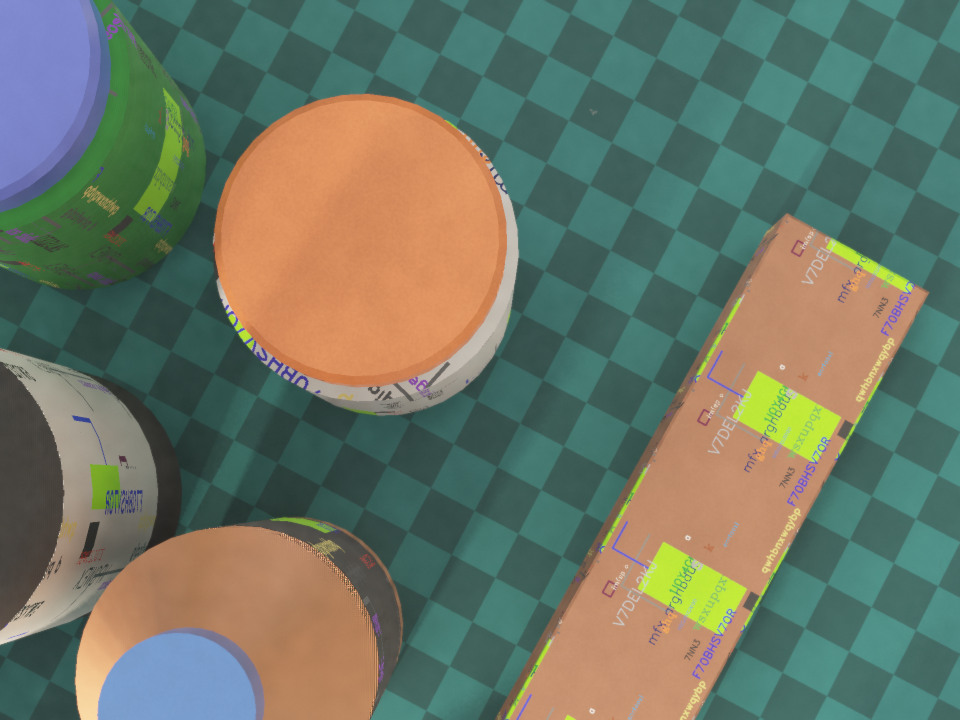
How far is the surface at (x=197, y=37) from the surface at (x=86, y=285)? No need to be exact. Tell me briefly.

Around 9 cm, point to point.

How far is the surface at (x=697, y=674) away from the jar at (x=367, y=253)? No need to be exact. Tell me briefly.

Somewhere around 16 cm.

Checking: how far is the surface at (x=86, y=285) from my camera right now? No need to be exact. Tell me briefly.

Estimated at 52 cm.

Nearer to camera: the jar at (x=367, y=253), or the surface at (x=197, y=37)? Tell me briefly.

The closer one is the jar at (x=367, y=253).

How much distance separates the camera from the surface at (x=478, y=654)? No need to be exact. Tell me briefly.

About 53 cm.

